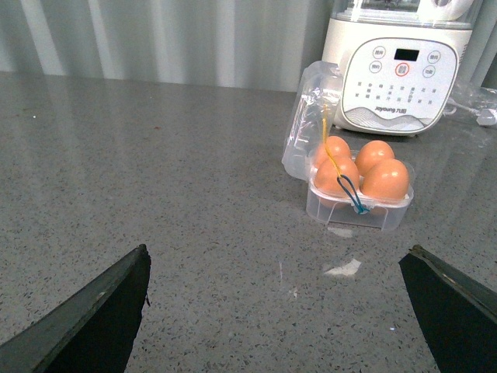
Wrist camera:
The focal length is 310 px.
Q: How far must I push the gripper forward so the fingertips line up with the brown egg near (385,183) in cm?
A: around 18.0 cm
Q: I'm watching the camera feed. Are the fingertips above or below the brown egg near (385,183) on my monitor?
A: below
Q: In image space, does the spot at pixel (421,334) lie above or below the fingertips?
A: below
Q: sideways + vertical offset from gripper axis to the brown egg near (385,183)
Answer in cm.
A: right: 12.2 cm, down: 7.0 cm
